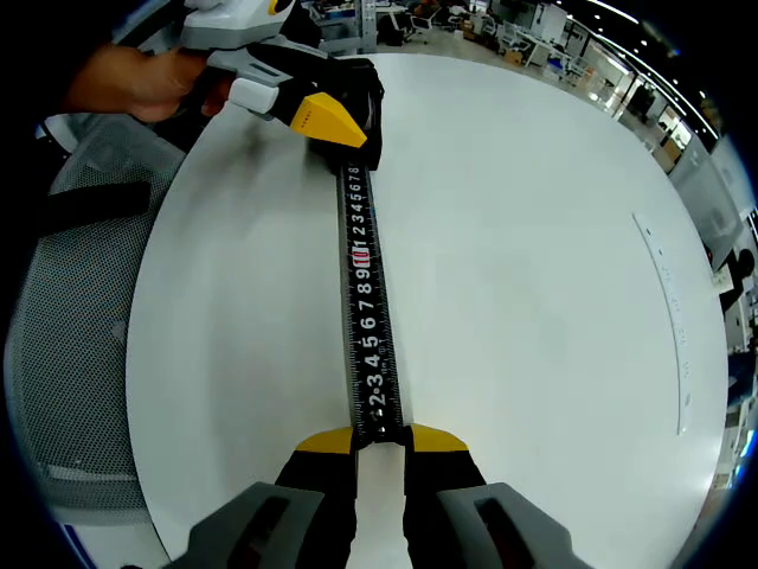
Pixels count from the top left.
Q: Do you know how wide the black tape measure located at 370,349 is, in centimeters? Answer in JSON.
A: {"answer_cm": 2.2}
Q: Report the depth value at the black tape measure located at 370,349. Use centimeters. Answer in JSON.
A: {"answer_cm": 12.0}
